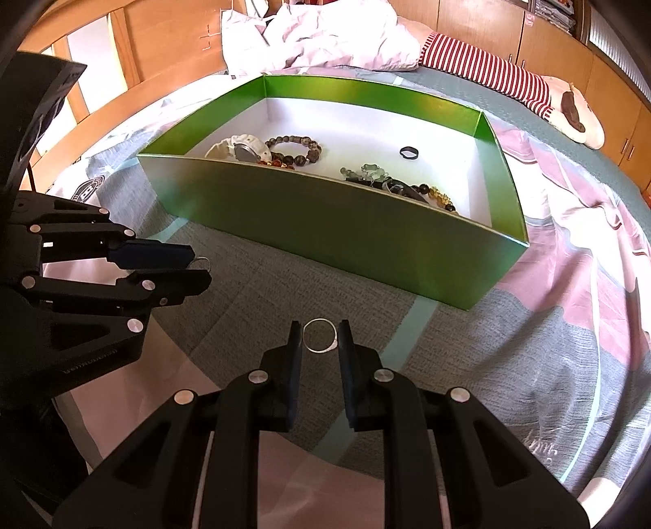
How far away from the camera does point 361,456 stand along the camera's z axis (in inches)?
4.01

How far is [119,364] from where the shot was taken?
2.74 inches

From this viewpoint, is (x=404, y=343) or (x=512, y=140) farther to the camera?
(x=512, y=140)

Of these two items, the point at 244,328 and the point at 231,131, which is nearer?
the point at 244,328

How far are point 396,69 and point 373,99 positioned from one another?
466 mm

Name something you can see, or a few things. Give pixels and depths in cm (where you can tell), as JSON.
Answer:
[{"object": "plain silver ring", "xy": [320, 336]}, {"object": "box", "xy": [326, 232], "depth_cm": 14.0}, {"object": "red-striped pillow", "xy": [484, 73]}]

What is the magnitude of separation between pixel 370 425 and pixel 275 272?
0.392ft

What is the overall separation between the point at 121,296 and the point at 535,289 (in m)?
0.265

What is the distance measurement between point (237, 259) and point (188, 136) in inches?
5.39

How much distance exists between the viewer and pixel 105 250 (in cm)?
10.0

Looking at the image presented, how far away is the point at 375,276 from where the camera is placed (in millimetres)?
156

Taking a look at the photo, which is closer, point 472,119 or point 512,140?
point 472,119

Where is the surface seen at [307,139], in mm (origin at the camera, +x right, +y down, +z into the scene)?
(-15, -137, 249)

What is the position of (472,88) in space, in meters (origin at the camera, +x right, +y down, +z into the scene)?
(0.456, -0.533, 0.511)

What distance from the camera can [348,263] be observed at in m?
0.156

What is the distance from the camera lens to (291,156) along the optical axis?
231 mm

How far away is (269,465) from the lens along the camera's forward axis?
0.326ft

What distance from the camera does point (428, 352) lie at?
13.3 cm
